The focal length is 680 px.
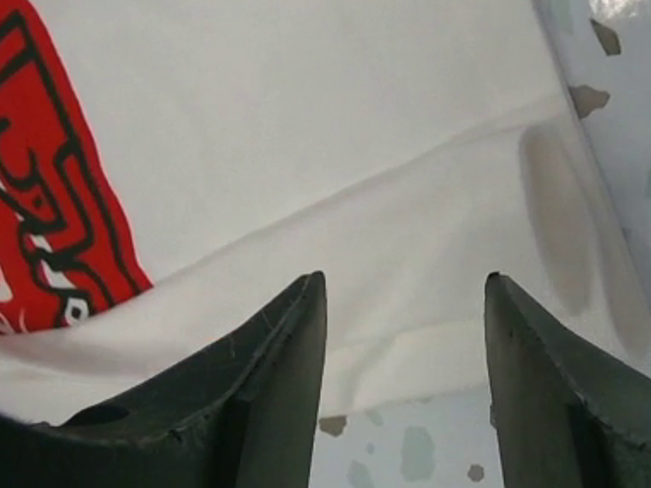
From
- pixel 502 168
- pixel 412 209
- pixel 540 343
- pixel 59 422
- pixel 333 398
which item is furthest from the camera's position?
pixel 59 422

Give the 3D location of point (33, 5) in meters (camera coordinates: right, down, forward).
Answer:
(-0.136, -0.112, 0.328)

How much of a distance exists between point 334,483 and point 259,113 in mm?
165

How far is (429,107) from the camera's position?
223 millimetres

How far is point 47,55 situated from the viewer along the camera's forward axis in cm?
33.3

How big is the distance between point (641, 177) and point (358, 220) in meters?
0.104

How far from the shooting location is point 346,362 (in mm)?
280

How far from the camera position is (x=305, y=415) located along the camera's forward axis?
0.121m

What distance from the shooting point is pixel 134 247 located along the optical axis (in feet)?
1.105

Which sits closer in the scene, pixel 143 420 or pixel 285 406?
pixel 143 420

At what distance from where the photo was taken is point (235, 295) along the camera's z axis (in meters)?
0.306

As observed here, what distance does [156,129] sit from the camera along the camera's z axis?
30.4 cm

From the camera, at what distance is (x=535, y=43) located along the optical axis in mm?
195

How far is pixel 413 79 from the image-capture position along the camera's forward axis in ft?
0.733

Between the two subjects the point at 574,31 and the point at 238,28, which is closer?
the point at 574,31

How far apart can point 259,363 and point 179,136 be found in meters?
0.218

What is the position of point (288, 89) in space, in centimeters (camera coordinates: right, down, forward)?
(-1.4, -5.8, 25.6)

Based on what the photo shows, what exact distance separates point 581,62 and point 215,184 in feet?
0.531

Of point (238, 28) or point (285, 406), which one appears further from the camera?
point (238, 28)

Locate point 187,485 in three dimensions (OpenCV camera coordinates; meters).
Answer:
(-0.012, 0.021, 0.060)

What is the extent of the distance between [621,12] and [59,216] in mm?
293

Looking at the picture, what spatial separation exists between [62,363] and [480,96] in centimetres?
29.9

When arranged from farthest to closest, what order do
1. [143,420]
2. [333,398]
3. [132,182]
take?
[132,182] > [333,398] > [143,420]
